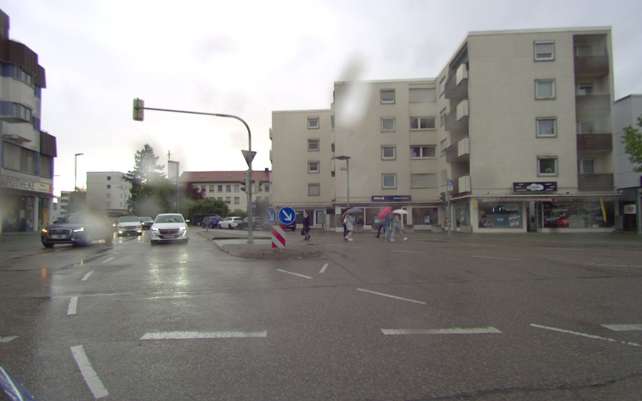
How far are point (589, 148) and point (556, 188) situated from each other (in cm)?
424

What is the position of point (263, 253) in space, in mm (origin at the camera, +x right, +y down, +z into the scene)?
(-1832, 1651, 11630)

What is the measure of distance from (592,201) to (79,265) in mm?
30970

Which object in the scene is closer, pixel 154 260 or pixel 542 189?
pixel 154 260

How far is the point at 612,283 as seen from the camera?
24.8ft

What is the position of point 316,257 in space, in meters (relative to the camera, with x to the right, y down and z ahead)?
(-0.13, 1.69, 11.11)

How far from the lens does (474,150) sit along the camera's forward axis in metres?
27.4

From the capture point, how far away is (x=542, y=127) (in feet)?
90.7

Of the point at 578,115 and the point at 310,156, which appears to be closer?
the point at 578,115

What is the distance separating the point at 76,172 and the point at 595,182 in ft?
156

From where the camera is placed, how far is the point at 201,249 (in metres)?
13.1

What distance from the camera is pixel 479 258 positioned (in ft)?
36.1

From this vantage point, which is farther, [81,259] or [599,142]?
[599,142]

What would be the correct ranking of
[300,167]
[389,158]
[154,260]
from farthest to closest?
[300,167] → [389,158] → [154,260]

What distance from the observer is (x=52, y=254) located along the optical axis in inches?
460

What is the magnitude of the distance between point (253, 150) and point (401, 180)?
72.7 ft

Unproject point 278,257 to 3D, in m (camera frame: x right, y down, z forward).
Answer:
(-1.36, 1.77, 11.77)

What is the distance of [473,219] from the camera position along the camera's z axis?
27.2m

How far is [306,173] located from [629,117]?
3040cm

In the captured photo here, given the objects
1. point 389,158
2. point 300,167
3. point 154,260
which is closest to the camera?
point 154,260

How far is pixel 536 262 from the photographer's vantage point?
1008 cm

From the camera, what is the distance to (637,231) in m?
24.7

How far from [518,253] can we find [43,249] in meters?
16.9
